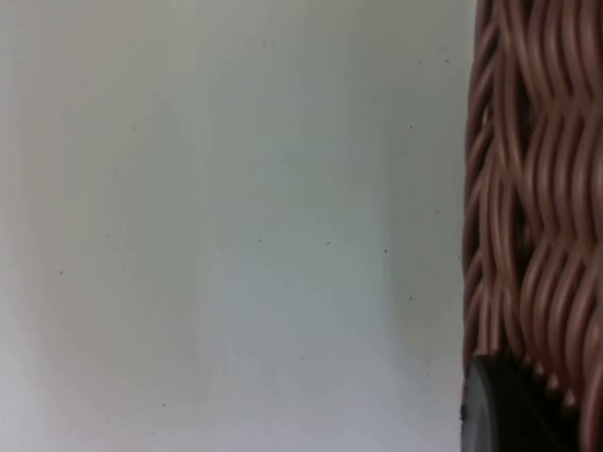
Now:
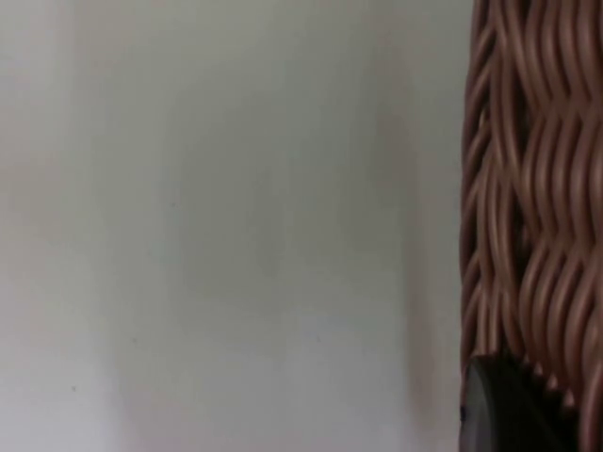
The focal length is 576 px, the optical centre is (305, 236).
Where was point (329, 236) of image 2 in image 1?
[266, 155]
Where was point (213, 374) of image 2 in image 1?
[176, 263]
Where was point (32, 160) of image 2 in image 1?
[23, 94]
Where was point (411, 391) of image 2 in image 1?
[341, 280]
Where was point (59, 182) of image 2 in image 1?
[45, 111]
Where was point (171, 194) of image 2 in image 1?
[133, 120]
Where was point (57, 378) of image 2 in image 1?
[52, 262]
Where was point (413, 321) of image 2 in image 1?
[340, 224]
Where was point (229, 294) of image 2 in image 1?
[185, 200]
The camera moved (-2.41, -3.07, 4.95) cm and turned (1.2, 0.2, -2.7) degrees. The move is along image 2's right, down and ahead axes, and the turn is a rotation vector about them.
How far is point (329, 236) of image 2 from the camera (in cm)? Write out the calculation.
Same point in image 1: (266, 155)
Lens distortion: small
Corrected for the turn = (266, 155) rotated by (-1.2, -0.2, 2.7) degrees = (268, 165)
Parallax in y = 165 - 236 = -71 px
Pixels from centre = 165 - 236 = -71 px
Depth = (focal length * move down - pixels from centre * move ahead) / parallax = (576 * (-3.07) - (-71) * 4.95) / (-71) = (-1768.32 - (-351.45)) / (-71) = -1416.87 / (-71) = 20.0 cm
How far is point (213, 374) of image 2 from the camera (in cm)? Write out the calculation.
Same point in image 1: (176, 263)
Lens distortion: small
Corrected for the turn = (176, 263) rotated by (-1.2, -0.2, 2.7) degrees = (172, 269)
Parallax in y = 269 - 374 = -105 px
Pixels from centre = 269 - 236 = 33 px
Depth = (focal length * move down - pixels from centre * move ahead) / parallax = (576 * (-3.07) - 33 * 4.95) / (-105) = (-1768.32 - 163.35) / (-105) = -1931.67 / (-105) = 18.4 cm
